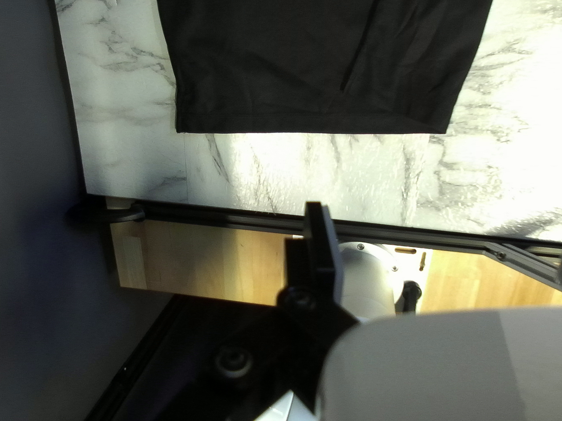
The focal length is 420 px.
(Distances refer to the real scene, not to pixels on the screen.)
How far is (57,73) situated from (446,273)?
0.584m

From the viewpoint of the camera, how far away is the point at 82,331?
660 mm

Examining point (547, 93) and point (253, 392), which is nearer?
point (253, 392)

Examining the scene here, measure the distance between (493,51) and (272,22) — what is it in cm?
24.1

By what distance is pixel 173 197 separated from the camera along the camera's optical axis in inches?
23.62

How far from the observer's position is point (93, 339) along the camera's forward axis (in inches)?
27.25

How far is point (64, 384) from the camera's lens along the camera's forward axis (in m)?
0.629

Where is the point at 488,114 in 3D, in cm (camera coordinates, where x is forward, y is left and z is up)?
(48.6, -23.4, 10.9)

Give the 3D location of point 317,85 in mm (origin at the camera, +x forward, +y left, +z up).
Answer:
(504, -42, 147)

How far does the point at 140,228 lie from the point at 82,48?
25.9 cm

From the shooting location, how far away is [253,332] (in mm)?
99

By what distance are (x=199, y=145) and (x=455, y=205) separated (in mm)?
338

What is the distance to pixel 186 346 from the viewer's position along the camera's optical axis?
881 millimetres

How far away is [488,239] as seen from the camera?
1.783 feet

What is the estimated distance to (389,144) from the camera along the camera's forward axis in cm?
51.9

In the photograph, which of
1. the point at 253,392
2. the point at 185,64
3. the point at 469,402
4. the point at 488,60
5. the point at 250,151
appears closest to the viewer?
the point at 469,402

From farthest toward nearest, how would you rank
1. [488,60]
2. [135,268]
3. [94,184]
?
1. [135,268]
2. [94,184]
3. [488,60]

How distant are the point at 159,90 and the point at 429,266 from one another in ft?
1.396

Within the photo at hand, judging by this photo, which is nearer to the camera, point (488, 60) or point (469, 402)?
point (469, 402)

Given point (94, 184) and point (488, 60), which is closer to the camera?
point (488, 60)

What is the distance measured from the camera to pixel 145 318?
2.862 ft

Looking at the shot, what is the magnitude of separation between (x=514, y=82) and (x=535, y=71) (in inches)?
0.86

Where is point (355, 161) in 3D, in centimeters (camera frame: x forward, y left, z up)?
(53.4, -9.3, 6.1)
